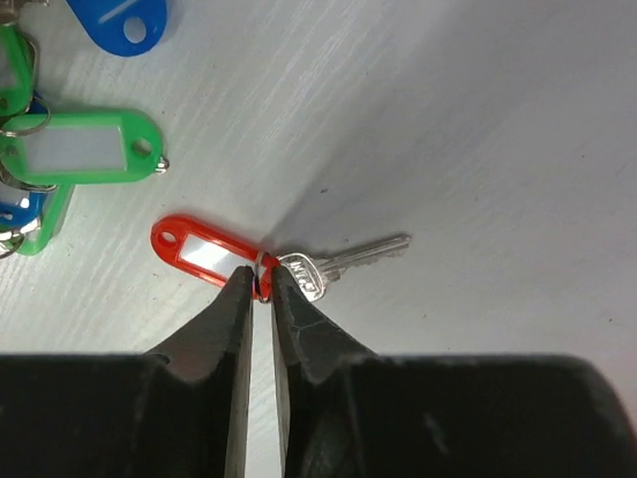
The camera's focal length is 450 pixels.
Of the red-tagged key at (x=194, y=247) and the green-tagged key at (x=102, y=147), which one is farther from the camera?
Probably the red-tagged key.
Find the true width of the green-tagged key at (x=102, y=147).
Just about 2.2 cm.
